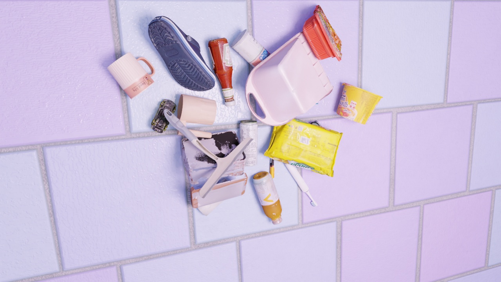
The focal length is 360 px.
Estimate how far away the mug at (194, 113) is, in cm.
108.1
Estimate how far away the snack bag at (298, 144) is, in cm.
118.6
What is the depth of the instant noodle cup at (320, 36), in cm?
113.7
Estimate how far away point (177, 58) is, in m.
0.993
